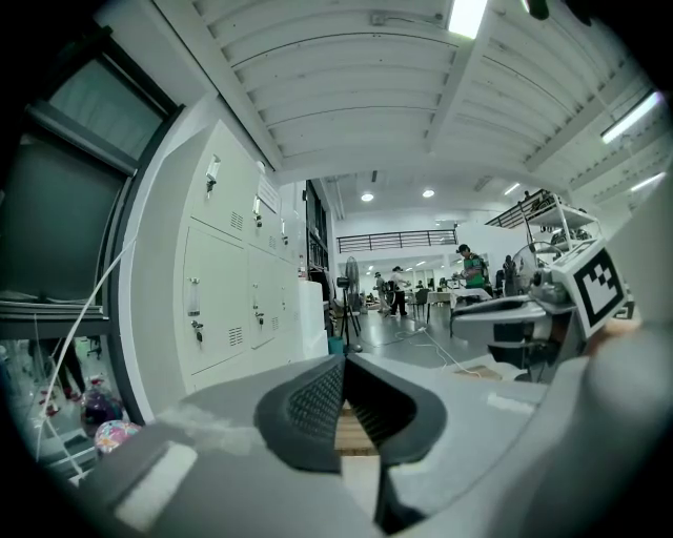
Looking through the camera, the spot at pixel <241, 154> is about 0.54 m away.
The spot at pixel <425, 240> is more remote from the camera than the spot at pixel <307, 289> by 3.38 m.
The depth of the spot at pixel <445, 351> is 1.76 m.
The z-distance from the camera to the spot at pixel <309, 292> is 1.24 m.
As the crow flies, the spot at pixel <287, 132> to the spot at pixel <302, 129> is 0.17 m.
